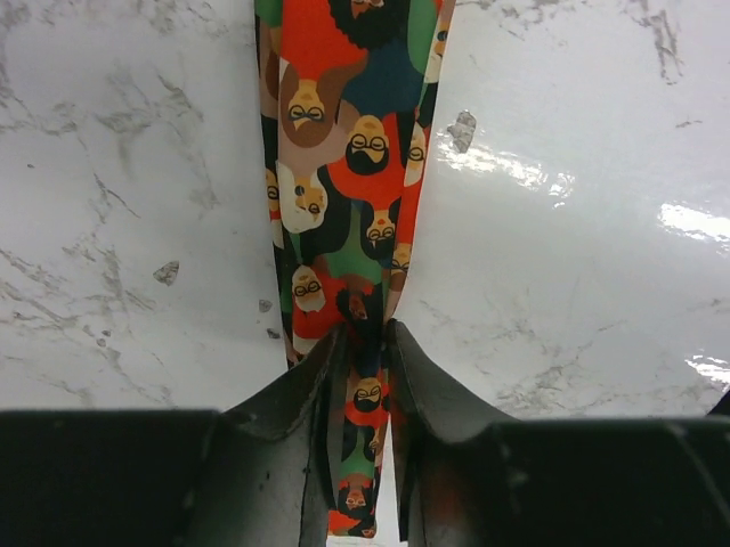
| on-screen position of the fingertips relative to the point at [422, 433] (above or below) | above |
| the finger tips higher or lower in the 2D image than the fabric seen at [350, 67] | lower |
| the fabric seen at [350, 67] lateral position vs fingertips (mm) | left 3 |
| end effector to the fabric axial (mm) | 25 |
